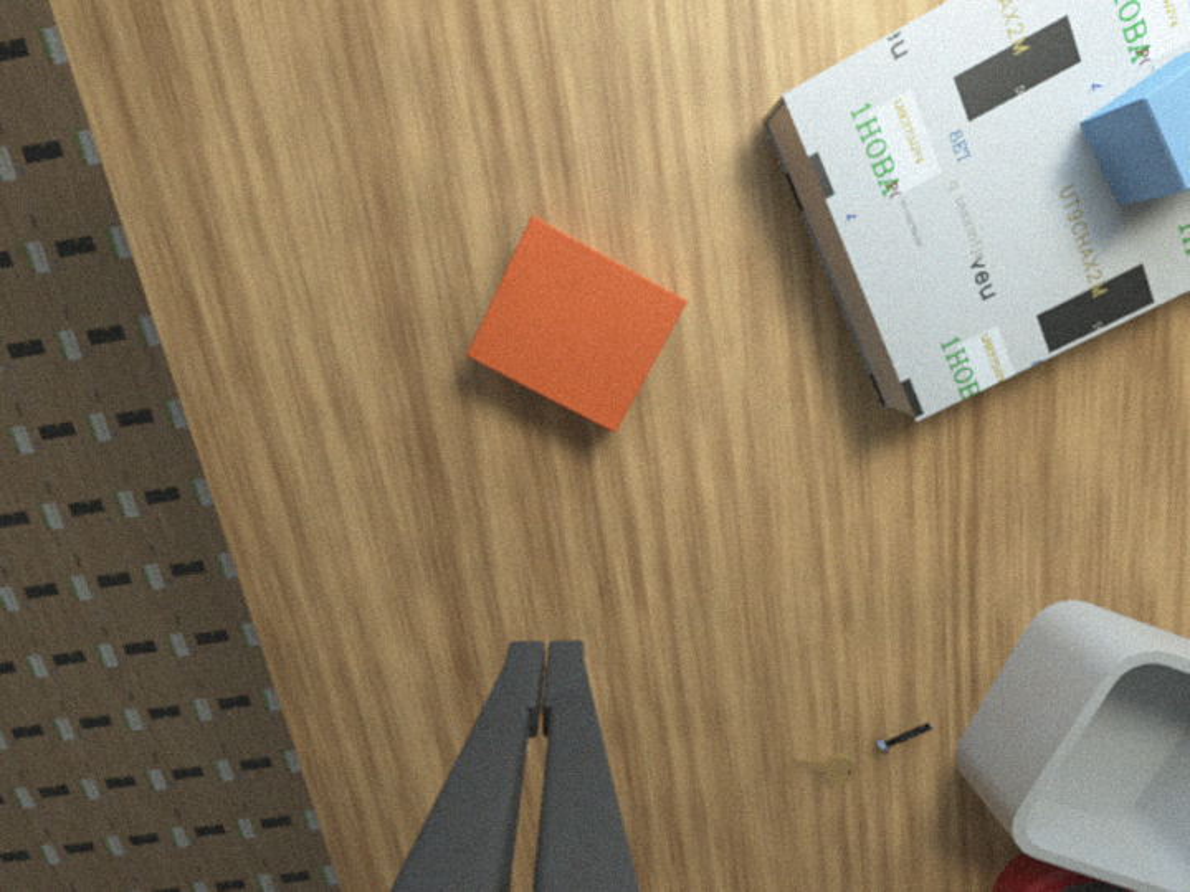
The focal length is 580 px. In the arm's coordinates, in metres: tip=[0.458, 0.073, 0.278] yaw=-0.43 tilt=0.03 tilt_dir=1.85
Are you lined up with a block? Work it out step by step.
Block: pixel (1146, 136)
Going straight down, the gripper lands at: (576, 463)
Offset right in the image: about 0.224 m
Offset up in the image: about 0.146 m
Image right, in the arm's axes = (cos(yaw), sin(yaw)) = (cos(-0.43), sin(-0.43)) = (0.909, -0.417)
Image up, in the arm's axes = (-sin(yaw), cos(yaw)) = (0.417, 0.909)
Move = offset right * image right + offset up * image up = 0.224 * (0.909, -0.417) + 0.146 * (0.417, 0.909) = (0.264, 0.039) m
New position = tip + move = (0.458, 0.073) + (0.264, 0.039) = (0.722, 0.112) m
Length of the move = sqrt(0.264^2 + 0.039^2) = 0.267 m
Lined up (within 0.02 m)? 0.267 >= 0.02, so no
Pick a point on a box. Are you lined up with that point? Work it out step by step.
Box: pixel (574, 326)
Going straight down, the gripper lands at: (576, 463)
Offset right in the image: about 0.000 m
Offset up in the image: about 0.074 m
Image right, in the arm's axes = (cos(yaw), sin(yaw)) = (cos(-0.43), sin(-0.43)) = (0.909, -0.417)
Image up, in the arm's axes = (-sin(yaw), cos(yaw)) = (0.417, 0.909)
Move = offset right * image right + offset up * image up = 0.000 * (0.909, -0.417) + 0.074 * (0.417, 0.909) = (0.031, 0.067) m
New position = tip + move = (0.458, 0.073) + (0.031, 0.067) = (0.489, 0.140) m
Length of the move = sqrt(0.031^2 + 0.067^2) = 0.074 m
Lined up (within 0.02 m)? 0.074 >= 0.02, so no
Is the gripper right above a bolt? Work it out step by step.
Bolt: pixel (903, 737)
Going straight down, the gripper lands at: (576, 463)
Offset right in the image: about 0.194 m
Offset up in the image: about -0.169 m
Image right, in the arm's axes = (cos(yaw), sin(yaw)) = (cos(-0.43), sin(-0.43)) = (0.909, -0.417)
Image up, in the arm's axes = (-sin(yaw), cos(yaw)) = (0.417, 0.909)
Move = offset right * image right + offset up * image up = 0.194 * (0.909, -0.417) + (-0.169) * (0.417, 0.909) = (0.106, -0.235) m
New position = tip + move = (0.458, 0.073) + (0.106, -0.235) = (0.564, -0.162) m
Length of the move = sqrt(0.106^2 + (-0.235)^2) = 0.258 m
Lined up (within 0.02 m)? 0.258 >= 0.02, so no
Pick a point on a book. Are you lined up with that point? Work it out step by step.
Book: pixel (980, 189)
Going straight down, the gripper lands at: (576, 463)
Offset right in the image: about 0.178 m
Offset up in the image: about 0.132 m
Image right, in the arm's axes = (cos(yaw), sin(yaw)) = (cos(-0.43), sin(-0.43)) = (0.909, -0.417)
Image up, in the arm's axes = (-sin(yaw), cos(yaw)) = (0.417, 0.909)
Move = offset right * image right + offset up * image up = 0.178 * (0.909, -0.417) + 0.132 * (0.417, 0.909) = (0.217, 0.046) m
New position = tip + move = (0.458, 0.073) + (0.217, 0.046) = (0.675, 0.119) m
Length of the move = sqrt(0.217^2 + 0.046^2) = 0.222 m
Lined up (within 0.02 m)? 0.222 >= 0.02, so no
